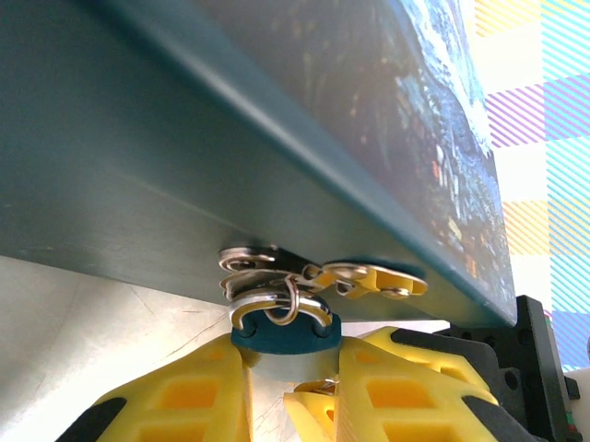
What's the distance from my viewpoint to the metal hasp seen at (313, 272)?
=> 2.8 in
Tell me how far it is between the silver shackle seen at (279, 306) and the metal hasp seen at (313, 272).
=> 0.5 in
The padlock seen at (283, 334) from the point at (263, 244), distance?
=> 1.0 in
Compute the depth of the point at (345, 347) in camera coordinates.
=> 3.3 in
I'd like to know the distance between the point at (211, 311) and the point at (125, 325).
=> 1.3 in
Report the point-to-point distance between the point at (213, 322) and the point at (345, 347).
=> 2.6 in
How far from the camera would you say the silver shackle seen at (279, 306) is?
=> 3.1 in
